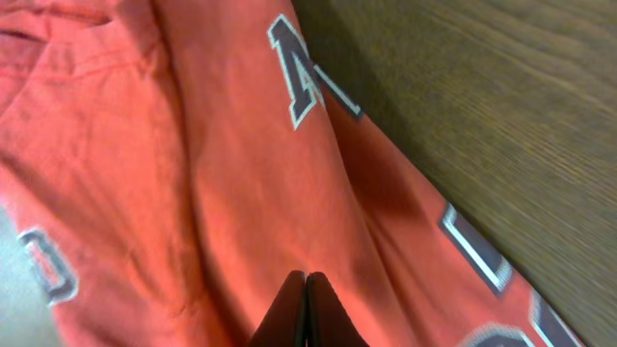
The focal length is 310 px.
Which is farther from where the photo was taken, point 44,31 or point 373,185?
point 44,31

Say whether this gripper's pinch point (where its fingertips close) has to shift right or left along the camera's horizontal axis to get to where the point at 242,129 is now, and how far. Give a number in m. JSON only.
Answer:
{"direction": "left", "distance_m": 0.029}

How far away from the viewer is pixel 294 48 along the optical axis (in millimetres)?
138

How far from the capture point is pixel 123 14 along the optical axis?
16.2 centimetres

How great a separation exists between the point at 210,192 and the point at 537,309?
13.9cm

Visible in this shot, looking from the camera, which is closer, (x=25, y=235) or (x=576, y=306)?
(x=576, y=306)

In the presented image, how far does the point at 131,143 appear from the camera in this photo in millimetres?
161

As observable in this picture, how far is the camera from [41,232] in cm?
16.8

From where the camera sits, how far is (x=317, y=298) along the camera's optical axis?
73mm

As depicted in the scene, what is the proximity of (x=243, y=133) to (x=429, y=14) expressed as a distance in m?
0.10

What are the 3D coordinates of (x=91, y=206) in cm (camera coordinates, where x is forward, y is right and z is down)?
(16.4, -11.4, 1.8)

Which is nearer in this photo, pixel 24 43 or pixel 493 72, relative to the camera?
pixel 493 72

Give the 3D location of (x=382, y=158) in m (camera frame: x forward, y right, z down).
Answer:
(0.130, 0.032, -0.006)

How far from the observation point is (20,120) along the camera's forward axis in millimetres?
179

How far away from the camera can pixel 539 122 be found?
0.388ft

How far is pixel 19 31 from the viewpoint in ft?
0.60

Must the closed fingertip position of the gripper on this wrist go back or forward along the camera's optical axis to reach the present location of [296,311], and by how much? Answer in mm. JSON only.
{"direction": "back", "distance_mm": 28}

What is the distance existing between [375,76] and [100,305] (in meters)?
0.17

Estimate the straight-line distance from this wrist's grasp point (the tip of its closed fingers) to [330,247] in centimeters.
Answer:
3.4

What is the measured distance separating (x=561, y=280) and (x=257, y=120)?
0.14 meters

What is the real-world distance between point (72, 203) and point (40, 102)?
2.52 inches

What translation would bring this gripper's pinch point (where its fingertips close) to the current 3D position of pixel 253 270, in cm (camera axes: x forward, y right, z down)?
(4.3, -2.3, 0.8)

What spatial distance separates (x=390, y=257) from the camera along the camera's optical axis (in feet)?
0.41

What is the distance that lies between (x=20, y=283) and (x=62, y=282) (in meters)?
0.03

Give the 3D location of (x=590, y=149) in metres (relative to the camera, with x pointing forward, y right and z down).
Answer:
(0.114, 0.105, -0.008)
